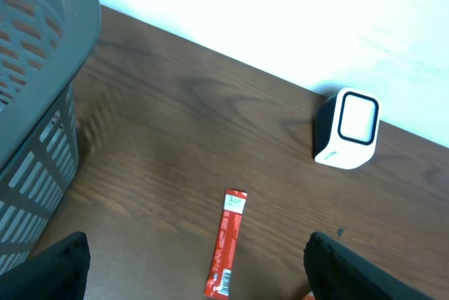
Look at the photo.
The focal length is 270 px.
Query: Would the white barcode scanner mostly fit inside a crop of the image's right half?
Result: yes
Query: Is the white barcode scanner lost if only the left half of the frame is kept?
Result: yes
